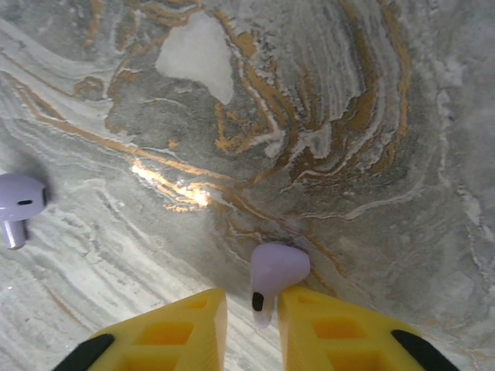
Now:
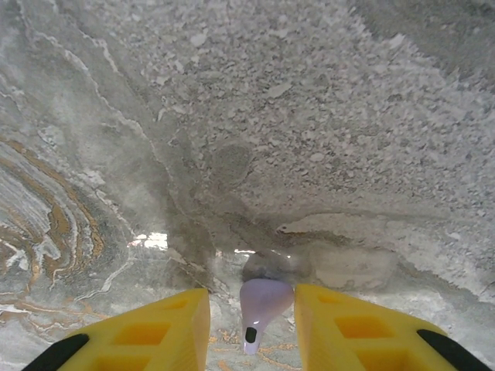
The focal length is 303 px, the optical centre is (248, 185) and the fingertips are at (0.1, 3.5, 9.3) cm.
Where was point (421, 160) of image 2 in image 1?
out of view
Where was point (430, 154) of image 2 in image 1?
out of view
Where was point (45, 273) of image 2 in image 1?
[290, 170]
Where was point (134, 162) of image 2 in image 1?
out of view
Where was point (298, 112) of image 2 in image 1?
out of view
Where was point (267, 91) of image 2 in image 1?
out of view
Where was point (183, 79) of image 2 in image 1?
out of view
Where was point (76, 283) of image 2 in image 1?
[320, 196]
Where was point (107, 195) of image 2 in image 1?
[449, 103]
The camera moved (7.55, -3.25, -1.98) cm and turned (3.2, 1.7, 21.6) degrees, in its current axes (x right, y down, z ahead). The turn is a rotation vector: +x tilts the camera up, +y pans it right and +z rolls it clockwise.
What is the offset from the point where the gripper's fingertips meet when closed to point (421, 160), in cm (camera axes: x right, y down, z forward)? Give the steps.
In image 1: out of view, so can't triangulate
Depth by eye ≈ 8.1 cm
Right of the camera = (x − centre x) × depth ÷ focal length = (421 − 248) × 8.1 ÷ 303 = 4.6 cm
Down from the camera = (y − centre y) × depth ÷ focal length = (160 − 185) × 8.1 ÷ 303 = -0.7 cm
From the fingertips = (right, down, depth) − fingertips = (4.6, -0.7, 8.1) − (0.1, 3.5, 9.3) = (4.5, -4.2, -1.2) cm
Between the fingers? no
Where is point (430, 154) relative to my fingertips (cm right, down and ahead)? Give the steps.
In image 1: out of view, so can't triangulate
Depth by eye ≈ 8.0 cm
Right of the camera = (x − centre x) × depth ÷ focal length = (430 − 248) × 8.0 ÷ 303 = 4.8 cm
Down from the camera = (y − centre y) × depth ÷ focal length = (154 − 185) × 8.0 ÷ 303 = -0.8 cm
From the fingertips = (right, down, depth) − fingertips = (4.8, -0.8, 8.0) − (0.1, 3.5, 9.3) = (4.7, -4.3, -1.3) cm
Between the fingers? no
